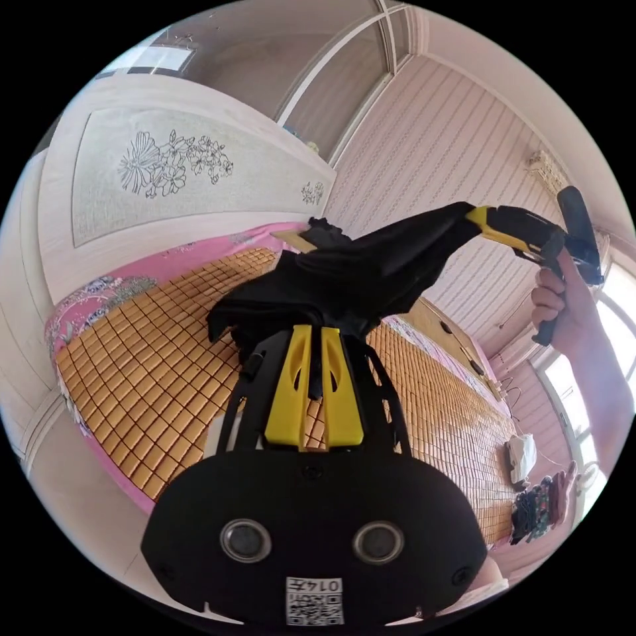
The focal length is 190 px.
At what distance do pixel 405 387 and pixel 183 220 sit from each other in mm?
928

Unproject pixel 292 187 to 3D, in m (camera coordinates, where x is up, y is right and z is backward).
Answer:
(0.821, -0.162, -0.936)

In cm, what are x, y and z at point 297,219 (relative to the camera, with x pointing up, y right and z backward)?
(76.3, -16.3, -123.5)

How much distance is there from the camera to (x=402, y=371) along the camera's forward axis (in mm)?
617

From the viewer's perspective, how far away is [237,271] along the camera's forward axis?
0.571 metres

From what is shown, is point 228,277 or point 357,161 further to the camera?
point 357,161

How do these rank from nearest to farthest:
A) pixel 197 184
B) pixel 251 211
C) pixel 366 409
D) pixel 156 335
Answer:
pixel 366 409 → pixel 156 335 → pixel 197 184 → pixel 251 211

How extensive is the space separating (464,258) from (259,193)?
1810 mm

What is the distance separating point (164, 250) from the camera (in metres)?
0.458

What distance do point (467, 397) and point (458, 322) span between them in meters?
1.312

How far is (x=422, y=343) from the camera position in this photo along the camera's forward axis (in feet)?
2.906

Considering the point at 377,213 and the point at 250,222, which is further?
the point at 377,213

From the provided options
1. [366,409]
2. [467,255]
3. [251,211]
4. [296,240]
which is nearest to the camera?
[366,409]

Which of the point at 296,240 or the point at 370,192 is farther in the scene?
the point at 370,192

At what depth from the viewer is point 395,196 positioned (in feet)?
4.467

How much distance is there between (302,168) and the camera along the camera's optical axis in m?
0.890

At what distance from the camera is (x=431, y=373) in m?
0.711

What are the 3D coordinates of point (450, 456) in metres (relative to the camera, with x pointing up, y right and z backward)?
(-0.428, 0.425, -0.424)

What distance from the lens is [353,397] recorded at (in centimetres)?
7.5

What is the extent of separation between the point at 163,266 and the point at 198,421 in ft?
1.489

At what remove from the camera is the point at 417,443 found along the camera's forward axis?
414 millimetres

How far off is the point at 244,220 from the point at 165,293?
57.2 centimetres

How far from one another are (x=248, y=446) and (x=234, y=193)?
85.0 cm
